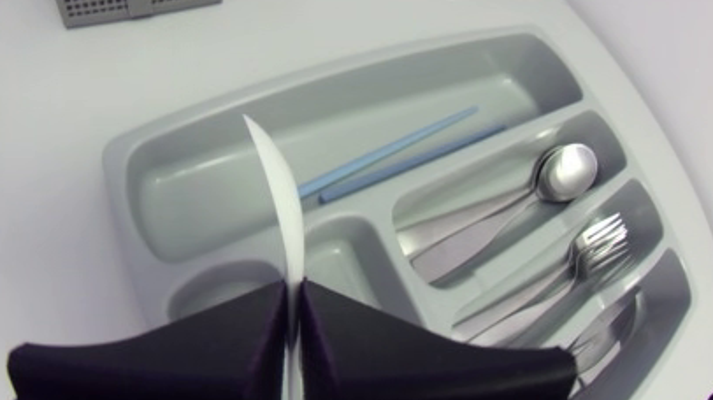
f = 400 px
**Question:** Depth comparison between point [336, 65] and point [511, 46]: which is farther?
**Answer:** Point [511, 46].

**Question:** Depth comparison between point [51, 109] and point [582, 102]: which is farther?
**Answer:** Point [582, 102].

**Question:** Depth comparison between point [55, 171] and point [452, 86]: which is farther?
**Answer:** Point [452, 86].

